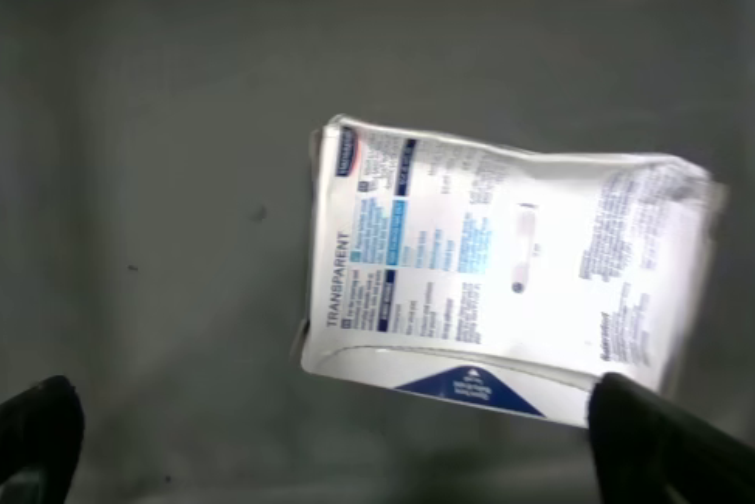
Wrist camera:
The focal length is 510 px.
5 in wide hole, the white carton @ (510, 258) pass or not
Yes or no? Yes
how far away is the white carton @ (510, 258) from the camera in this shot About 16 cm from the camera.
